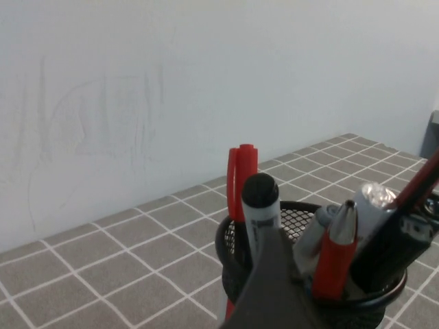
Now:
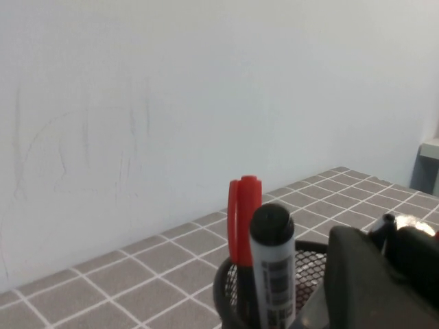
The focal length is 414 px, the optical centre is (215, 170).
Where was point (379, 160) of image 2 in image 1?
[389, 127]
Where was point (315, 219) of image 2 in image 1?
[319, 184]
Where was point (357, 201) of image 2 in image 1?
[361, 167]
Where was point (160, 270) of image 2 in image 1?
[172, 226]
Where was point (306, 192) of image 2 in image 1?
[313, 158]
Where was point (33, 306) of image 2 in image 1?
[58, 254]
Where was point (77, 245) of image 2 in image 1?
[96, 202]
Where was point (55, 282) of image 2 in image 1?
[78, 234]
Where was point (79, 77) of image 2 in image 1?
[97, 47]
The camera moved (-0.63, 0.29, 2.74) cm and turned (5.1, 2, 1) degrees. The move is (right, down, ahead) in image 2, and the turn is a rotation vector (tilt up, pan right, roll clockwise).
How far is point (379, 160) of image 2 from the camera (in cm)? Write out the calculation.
Same point in image 1: (389, 127)
Lens distortion: small
Corrected for the turn = (389, 127) rotated by (-5.1, -2, -1) degrees = (371, 162)
Parallax in x = 371 - 379 = -8 px, too small to triangulate
Depth by eye ≈ 85.5 cm
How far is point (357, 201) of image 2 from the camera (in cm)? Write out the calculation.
Same point in image 1: (361, 167)
Lens distortion: small
Corrected for the turn = (361, 167) rotated by (-5.1, -2, -1) degrees = (346, 201)
Parallax in x = 346 - 357 = -11 px
Pixels from centre = 346 - 215 = 131 px
Depth = (focal length × move right - pixels from centre × move ahead) / parallax = (414 × (-0.63) - 131 × 2.74) / (-11) = (-260.82 - 358.94) / (-11) = -619.76 / (-11) = 56.3 cm
